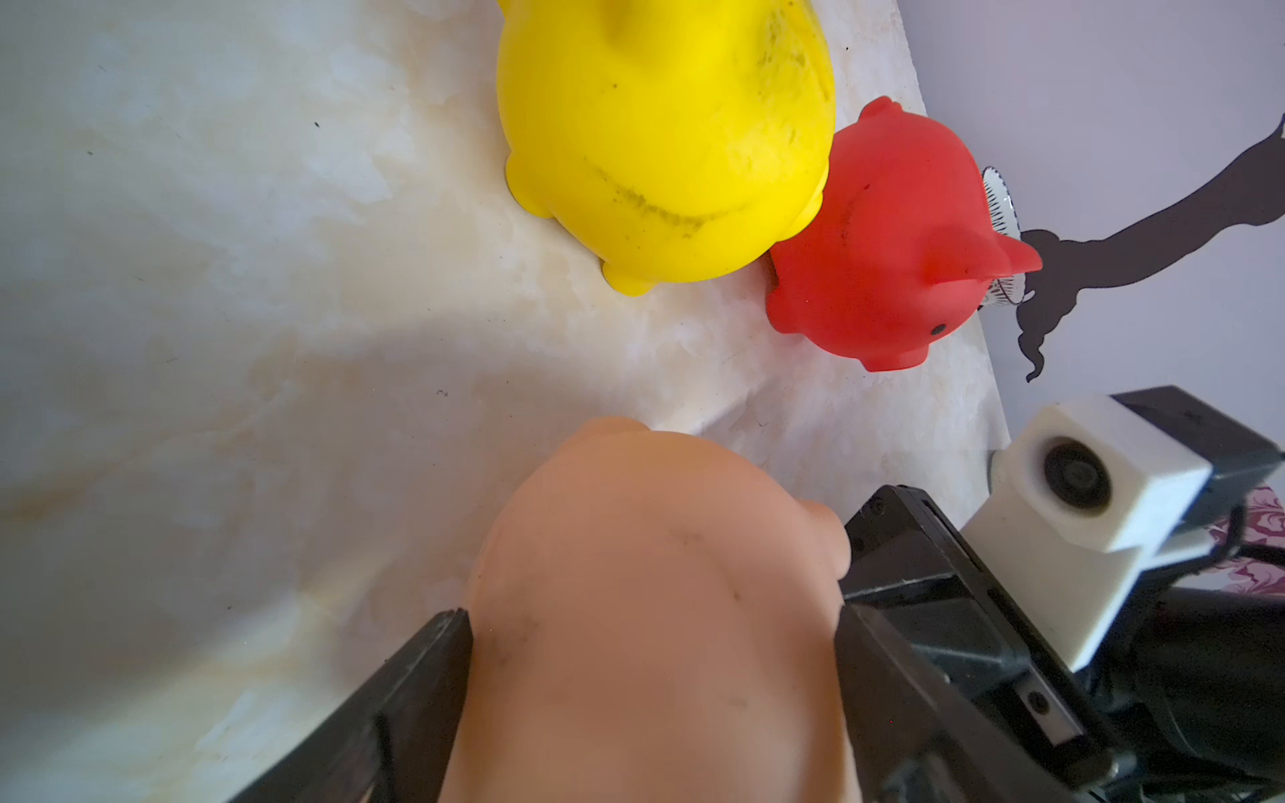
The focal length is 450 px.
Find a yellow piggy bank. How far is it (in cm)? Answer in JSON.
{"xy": [666, 104], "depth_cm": 11.3}
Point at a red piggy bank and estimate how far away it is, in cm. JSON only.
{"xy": [890, 269], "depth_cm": 20.6}
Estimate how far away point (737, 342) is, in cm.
24.9
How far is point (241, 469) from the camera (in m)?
0.117
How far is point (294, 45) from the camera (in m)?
0.135
